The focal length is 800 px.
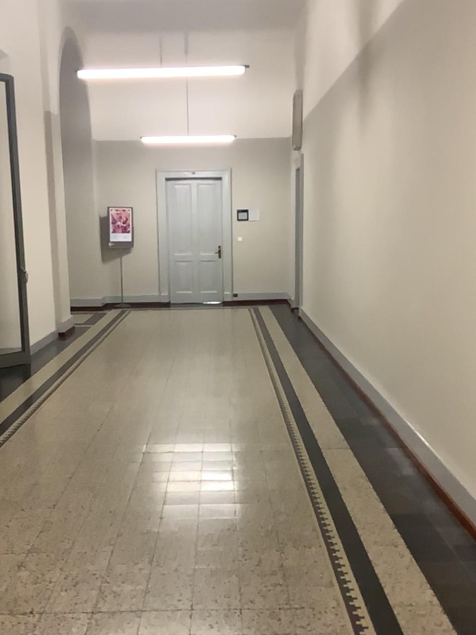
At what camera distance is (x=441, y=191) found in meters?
4.62

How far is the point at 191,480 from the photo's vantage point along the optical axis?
4.74 m

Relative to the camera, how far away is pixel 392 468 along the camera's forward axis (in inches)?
196

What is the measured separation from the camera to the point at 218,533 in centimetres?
397

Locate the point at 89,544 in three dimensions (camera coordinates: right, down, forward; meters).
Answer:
(-0.72, 1.09, 3.83)

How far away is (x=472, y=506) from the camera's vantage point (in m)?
4.04

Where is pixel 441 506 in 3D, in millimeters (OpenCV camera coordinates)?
(1093, 1014, 4306)

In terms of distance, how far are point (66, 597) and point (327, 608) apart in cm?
108

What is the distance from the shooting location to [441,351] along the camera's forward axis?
15.3 feet

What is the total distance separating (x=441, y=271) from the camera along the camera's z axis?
15.2 ft

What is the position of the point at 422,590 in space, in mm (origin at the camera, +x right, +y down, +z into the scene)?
(769, 1134, 3335)

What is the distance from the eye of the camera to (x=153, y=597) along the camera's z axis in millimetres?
3301

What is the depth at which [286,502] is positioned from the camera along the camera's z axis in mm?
4358
